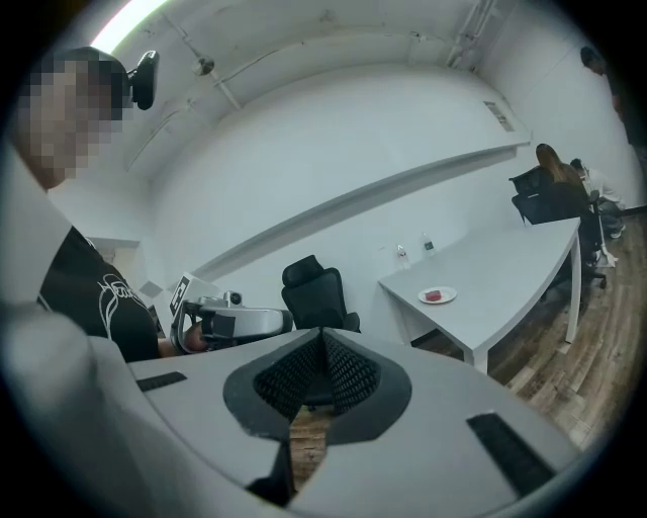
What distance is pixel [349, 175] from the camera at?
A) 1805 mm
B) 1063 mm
B
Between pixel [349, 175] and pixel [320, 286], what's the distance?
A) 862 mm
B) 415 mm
A
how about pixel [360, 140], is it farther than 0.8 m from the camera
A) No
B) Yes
B
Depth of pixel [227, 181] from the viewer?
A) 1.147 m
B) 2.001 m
A
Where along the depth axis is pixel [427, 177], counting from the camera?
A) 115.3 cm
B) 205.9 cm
A
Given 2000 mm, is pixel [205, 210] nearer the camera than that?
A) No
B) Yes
B
